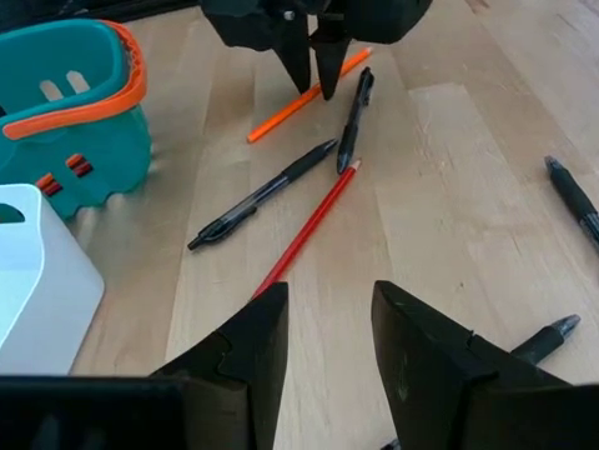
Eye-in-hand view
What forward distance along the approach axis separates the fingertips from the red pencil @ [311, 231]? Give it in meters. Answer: 0.163
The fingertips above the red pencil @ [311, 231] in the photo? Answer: no
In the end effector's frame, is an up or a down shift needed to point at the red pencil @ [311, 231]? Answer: down
